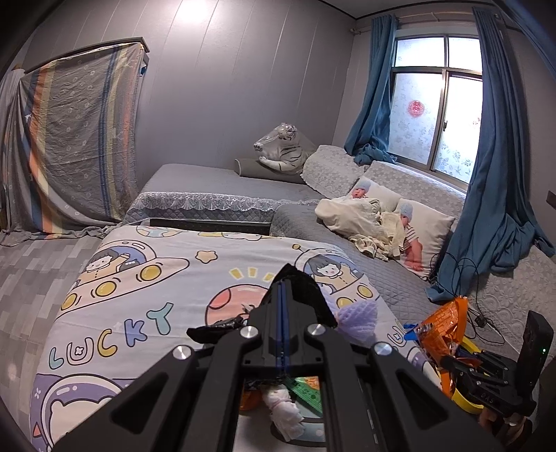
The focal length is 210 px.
Input: Estimate how far from the lens pixel (129,123) is.
Output: Maybe 1.21 m.
Input: Which one is farther, camera-wise: pixel (109,209) or pixel (125,111)?
Output: Pixel (109,209) is deeper.
Input: From the camera's viewpoint, is pixel (386,322) closer in than pixel (237,191)? Return a boolean.
Output: True
Input: Pixel (431,137) or pixel (141,295): which one is nearer the camera?
Output: Should be pixel (141,295).
Input: What's the straight distance from pixel (141,295) over to pixel (129,123)?
Output: Approximately 1.62 m.
Input: Length of the straight line joining pixel (237,191) and pixel (125,111)?
Output: It comes to 1.16 m.
